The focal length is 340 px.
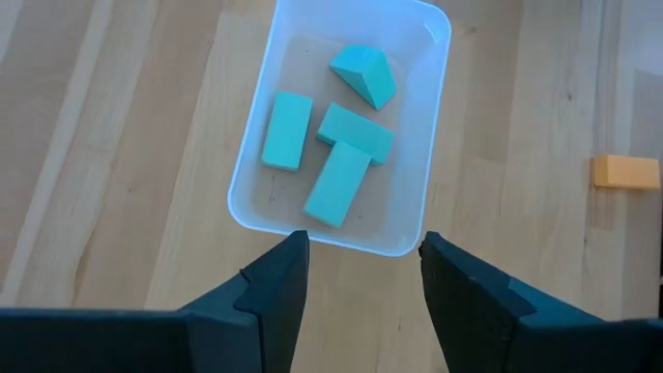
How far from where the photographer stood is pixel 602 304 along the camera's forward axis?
0.321 metres

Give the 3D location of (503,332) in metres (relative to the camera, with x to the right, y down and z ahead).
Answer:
(0.031, 0.026, 0.060)

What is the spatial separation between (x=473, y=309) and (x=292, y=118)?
230 millimetres

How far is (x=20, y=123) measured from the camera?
0.251m

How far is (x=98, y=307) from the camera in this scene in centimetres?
24.5

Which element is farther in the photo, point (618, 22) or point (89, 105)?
point (618, 22)

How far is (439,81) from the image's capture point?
0.246m

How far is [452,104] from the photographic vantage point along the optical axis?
0.322 metres

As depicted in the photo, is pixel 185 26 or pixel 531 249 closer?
pixel 185 26

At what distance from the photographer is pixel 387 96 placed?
12.00 inches

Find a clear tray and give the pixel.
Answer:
(425, 155)

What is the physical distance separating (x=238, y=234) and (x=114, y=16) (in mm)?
207

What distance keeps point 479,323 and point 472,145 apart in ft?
0.918

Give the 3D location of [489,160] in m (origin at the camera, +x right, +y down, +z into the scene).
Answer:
(0.149, -0.029, 0.321)

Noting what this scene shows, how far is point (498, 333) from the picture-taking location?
62mm

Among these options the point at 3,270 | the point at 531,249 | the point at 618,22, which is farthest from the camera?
the point at 618,22

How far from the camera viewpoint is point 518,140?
0.330m

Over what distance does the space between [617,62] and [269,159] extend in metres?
0.397
